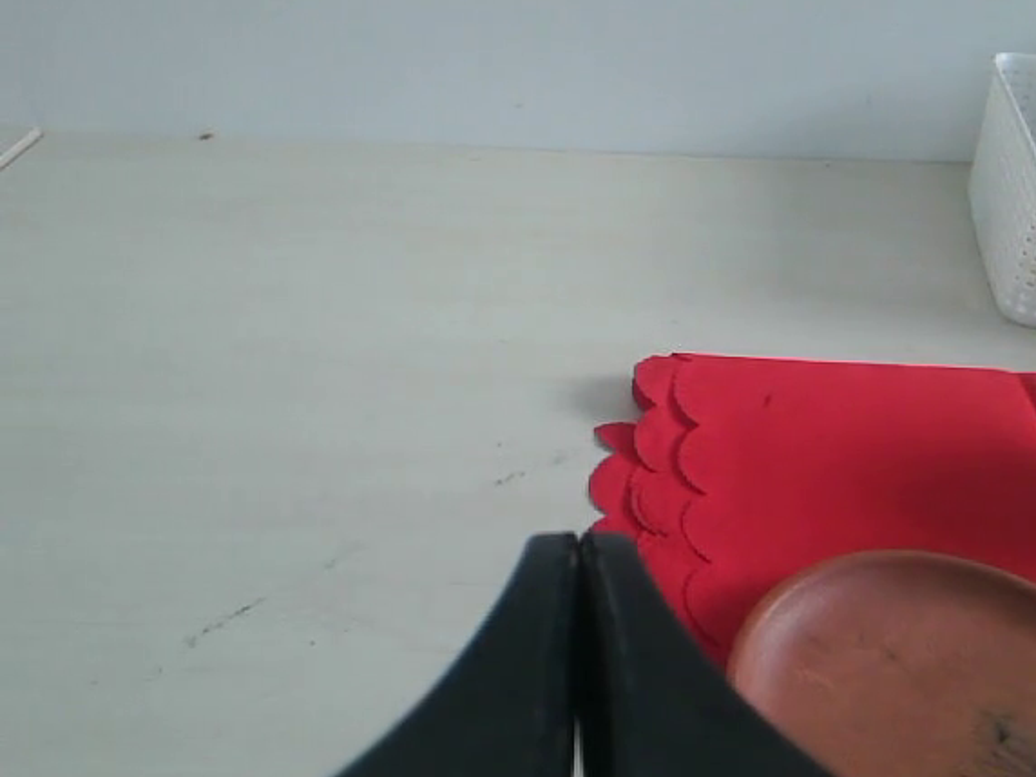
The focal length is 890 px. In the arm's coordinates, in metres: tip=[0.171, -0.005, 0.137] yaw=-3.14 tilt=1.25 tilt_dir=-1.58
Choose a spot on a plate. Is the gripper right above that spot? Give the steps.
Plate: at (924, 692)
Going straight down, the gripper lands: below the picture
Gap right in the picture: about 0.115 m
Gap up in the picture: about 0.083 m
Picture right, in the arm's axes = (cos(yaw), sin(yaw)) = (cos(-3.14), sin(-3.14)) = (-1.000, -0.002)
Picture up, in the arm's axes = (-sin(yaw), cos(yaw)) = (0.002, -1.000)
Move = gap right * picture right + gap up * picture up = 0.115 * (-1.000, -0.002) + 0.083 * (0.002, -1.000) = (-0.115, -0.083) m
Target = tip + move = (0.171, -0.005) + (-0.115, -0.083) = (0.056, -0.088) m
Length of the move = sqrt((-0.115)^2 + (-0.083)^2) = 0.142 m
Lined up (within 0.02 m)? 0.142 >= 0.02, so no
